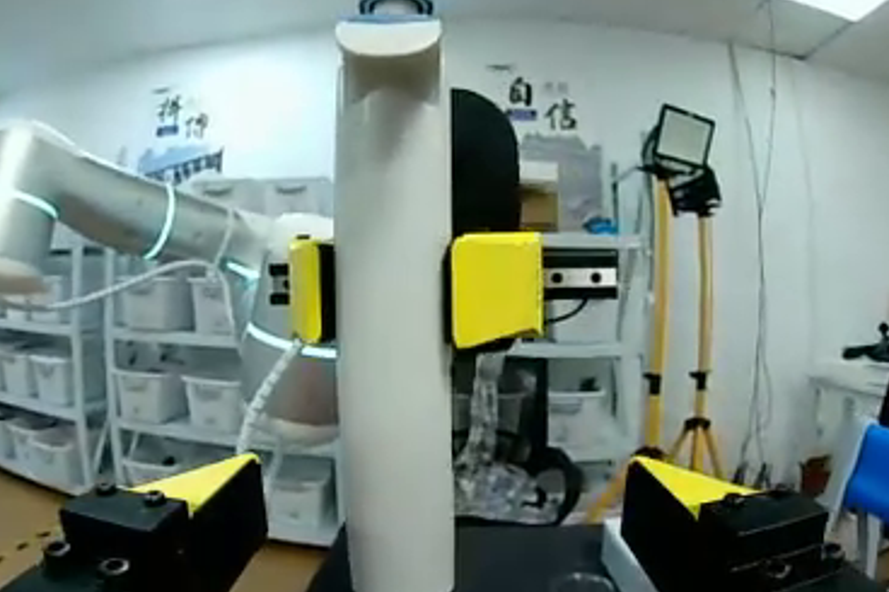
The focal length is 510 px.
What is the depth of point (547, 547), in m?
0.69
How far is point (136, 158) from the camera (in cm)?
253.5
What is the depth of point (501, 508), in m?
1.48
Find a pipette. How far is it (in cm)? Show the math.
Location: (394, 399)
Endpoints: (340, 415), (451, 415)
Span in pixels = 451 - 340 = 111 px
Real span: about 2.3 cm
Depth = focal length * real span / span in pixels = 510 * 2.3 / 111 = 10.6 cm
